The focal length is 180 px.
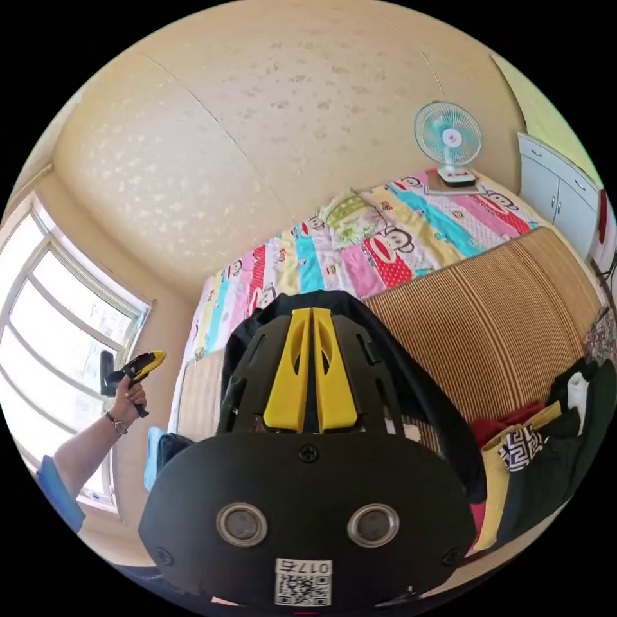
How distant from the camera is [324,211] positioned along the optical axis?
3.665ft

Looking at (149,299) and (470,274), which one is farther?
(149,299)

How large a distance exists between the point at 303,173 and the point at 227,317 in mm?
1114

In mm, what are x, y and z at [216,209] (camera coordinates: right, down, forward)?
(-725, -814, 1150)

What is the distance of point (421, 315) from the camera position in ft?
1.79

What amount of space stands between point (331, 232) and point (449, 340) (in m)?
0.88

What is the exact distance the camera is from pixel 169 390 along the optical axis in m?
1.33

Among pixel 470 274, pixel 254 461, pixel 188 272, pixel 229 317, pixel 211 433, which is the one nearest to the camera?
pixel 254 461

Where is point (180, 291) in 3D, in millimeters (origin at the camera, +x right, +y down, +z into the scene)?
(-1505, -274, 1773)

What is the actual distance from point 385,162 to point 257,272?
4.023 feet

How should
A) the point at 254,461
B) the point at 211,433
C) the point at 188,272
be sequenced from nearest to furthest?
the point at 254,461
the point at 211,433
the point at 188,272

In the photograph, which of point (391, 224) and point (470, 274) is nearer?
point (470, 274)

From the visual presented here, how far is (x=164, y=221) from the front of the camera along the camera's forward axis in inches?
44.20

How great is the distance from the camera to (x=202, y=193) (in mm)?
1027

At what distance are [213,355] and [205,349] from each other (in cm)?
14.6

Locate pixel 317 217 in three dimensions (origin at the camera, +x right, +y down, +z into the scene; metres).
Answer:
(0.059, -0.716, 1.214)

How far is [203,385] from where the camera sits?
90.7 centimetres

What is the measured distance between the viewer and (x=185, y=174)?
878 millimetres

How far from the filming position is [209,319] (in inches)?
49.44

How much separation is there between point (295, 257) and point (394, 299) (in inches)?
26.98

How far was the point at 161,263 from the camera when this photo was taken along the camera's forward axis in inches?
56.89

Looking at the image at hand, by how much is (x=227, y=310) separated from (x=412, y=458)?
1.30 metres

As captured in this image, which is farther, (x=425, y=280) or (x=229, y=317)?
(x=229, y=317)
